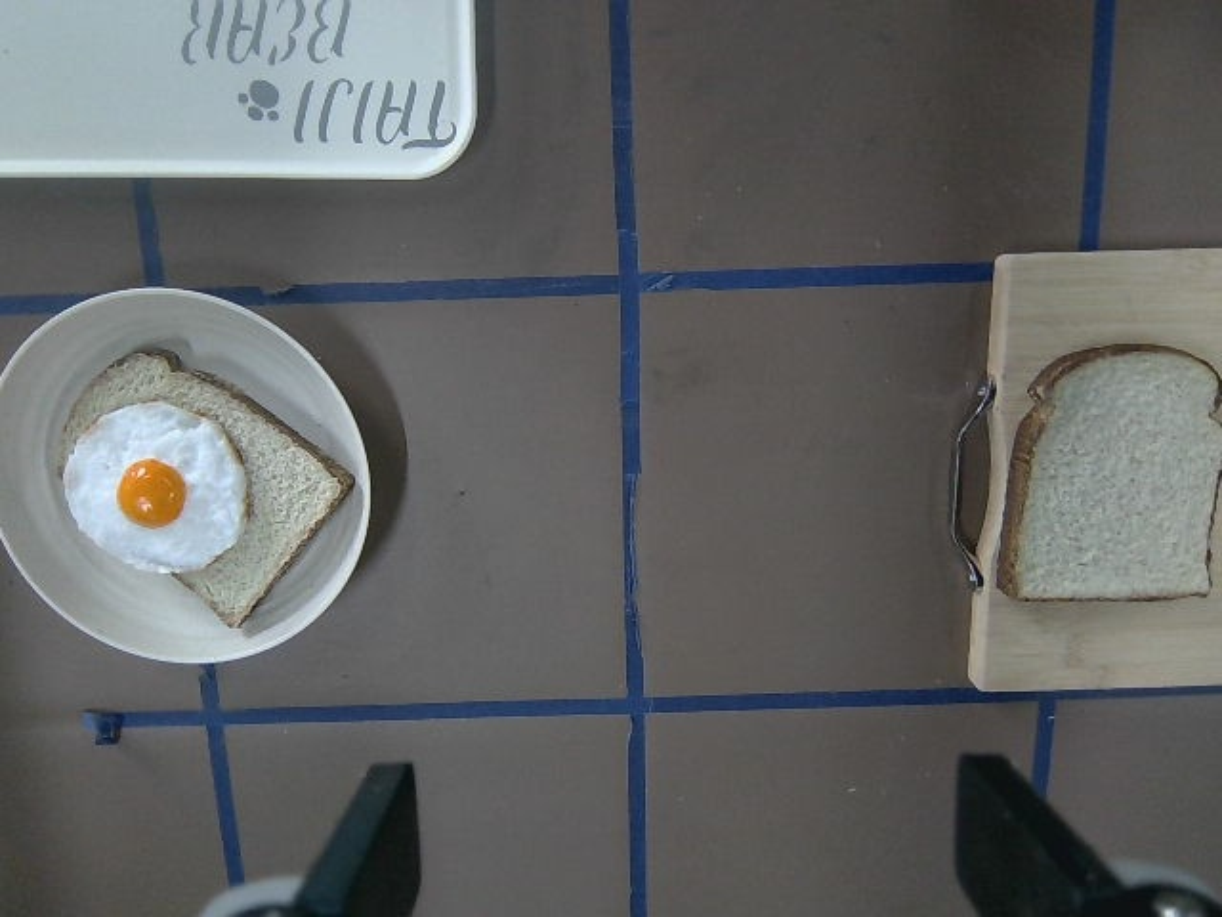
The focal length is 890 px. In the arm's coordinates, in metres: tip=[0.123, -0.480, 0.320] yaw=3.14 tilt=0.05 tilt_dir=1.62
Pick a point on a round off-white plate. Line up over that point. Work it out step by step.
Round off-white plate: at (142, 612)
Going straight down, the gripper lands at: (636, 470)
Offset right in the image ≈ -0.272 m
Offset up in the image ≈ -0.069 m
Image right, in the arm's axes = (cos(yaw), sin(yaw)) = (cos(3.14), sin(3.14)) = (-1.000, 0.002)
Image up, in the arm's axes = (-sin(yaw), cos(yaw)) = (-0.002, -1.000)
Move = offset right × image right + offset up × image up = -0.272 × (-1.000, 0.002) + (-0.069) × (-0.002, -1.000) = (0.272, 0.068) m
New position = tip + move = (0.123, -0.480) + (0.272, 0.068) = (0.395, -0.412) m
Distance to move = √(0.272² + 0.068²) = 0.280 m
Lined up before the move (within 0.02 m)? 0.280 ≥ 0.02, so no
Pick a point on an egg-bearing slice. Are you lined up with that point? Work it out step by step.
Egg-bearing slice: at (155, 476)
Going straight down, the gripper lands at: (636, 470)
Offset right in the image ≈ -0.246 m
Offset up in the image ≈ 0.009 m
Image right, in the arm's axes = (cos(yaw), sin(yaw)) = (cos(3.14), sin(3.14)) = (-1.000, 0.002)
Image up, in the arm's axes = (-sin(yaw), cos(yaw)) = (-0.002, -1.000)
Move = offset right × image right + offset up × image up = -0.246 × (-1.000, 0.002) + 0.009 × (-0.002, -1.000) = (0.246, -0.009) m
New position = tip + move = (0.123, -0.480) + (0.246, -0.009) = (0.369, -0.489) m
Distance to move = √(0.246² + (-0.009)²) = 0.246 m
Lined up (within 0.02 m)? 0.246 ≥ 0.02, so no
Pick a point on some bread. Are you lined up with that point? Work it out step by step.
Bread: at (1117, 444)
Going straight down, the gripper lands at: (636, 470)
Offset right in the image ≈ 0.246 m
Offset up in the image ≈ 0.011 m
Image right, in the arm's axes = (cos(yaw), sin(yaw)) = (cos(3.14), sin(3.14)) = (-1.000, 0.002)
Image up, in the arm's axes = (-sin(yaw), cos(yaw)) = (-0.002, -1.000)
Move = offset right × image right + offset up × image up = 0.246 × (-1.000, 0.002) + 0.011 × (-0.002, -1.000) = (-0.246, -0.011) m
New position = tip + move = (0.123, -0.480) + (-0.246, -0.011) = (-0.123, -0.491) m
Distance to move = √((-0.246)² + (-0.011)²) = 0.246 m
Lined up (within 0.02 m)? 0.246 ≥ 0.02, so no
